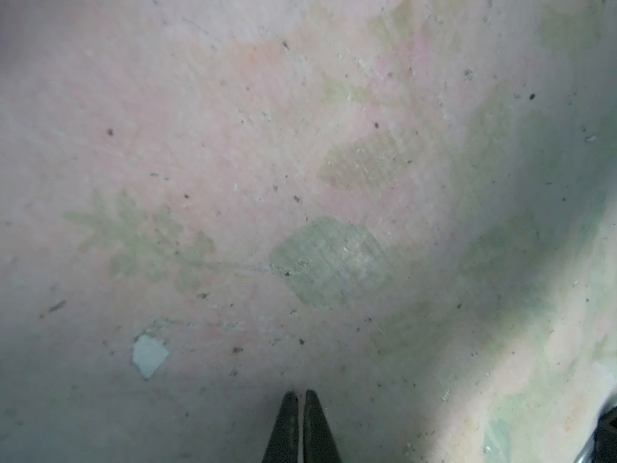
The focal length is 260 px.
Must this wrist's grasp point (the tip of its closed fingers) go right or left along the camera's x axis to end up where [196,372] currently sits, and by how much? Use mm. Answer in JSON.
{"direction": "left", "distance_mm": 31}

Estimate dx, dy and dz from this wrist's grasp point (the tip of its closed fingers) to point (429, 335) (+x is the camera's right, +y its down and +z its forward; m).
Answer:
(0.060, -0.013, 0.030)

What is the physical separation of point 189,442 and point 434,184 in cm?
12.6

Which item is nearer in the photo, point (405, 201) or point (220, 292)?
point (220, 292)

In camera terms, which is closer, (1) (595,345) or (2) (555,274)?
(2) (555,274)

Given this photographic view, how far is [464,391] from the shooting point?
13.6 cm

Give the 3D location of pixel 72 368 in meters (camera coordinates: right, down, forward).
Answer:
(-0.064, 0.034, 0.065)

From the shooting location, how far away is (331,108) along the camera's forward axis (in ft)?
0.289

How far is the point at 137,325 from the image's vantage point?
0.231ft

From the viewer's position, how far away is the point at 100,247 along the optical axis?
0.215 ft

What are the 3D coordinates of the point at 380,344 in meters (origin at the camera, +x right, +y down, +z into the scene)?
(0.030, 0.045, 0.108)

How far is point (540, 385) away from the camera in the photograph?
6.63 inches

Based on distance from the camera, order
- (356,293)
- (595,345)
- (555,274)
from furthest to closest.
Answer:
(595,345)
(555,274)
(356,293)

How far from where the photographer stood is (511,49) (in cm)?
11.8

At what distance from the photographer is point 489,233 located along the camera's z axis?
128 millimetres

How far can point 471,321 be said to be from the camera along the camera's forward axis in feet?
0.428

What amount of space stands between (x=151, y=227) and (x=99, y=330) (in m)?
0.030

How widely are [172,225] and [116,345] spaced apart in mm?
35

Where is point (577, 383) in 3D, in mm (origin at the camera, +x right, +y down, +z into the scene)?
(197, 103, 190)

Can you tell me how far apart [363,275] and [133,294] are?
0.252 feet

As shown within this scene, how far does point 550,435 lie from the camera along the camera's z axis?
18.4cm

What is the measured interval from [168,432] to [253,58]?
109 millimetres

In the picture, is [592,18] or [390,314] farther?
[592,18]

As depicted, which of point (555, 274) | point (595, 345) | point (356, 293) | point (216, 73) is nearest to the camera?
point (216, 73)

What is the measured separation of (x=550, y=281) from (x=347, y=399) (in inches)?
5.48

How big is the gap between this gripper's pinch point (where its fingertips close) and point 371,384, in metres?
0.037

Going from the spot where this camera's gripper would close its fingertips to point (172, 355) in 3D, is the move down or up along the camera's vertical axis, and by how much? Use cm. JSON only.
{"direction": "up", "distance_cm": 2.3}
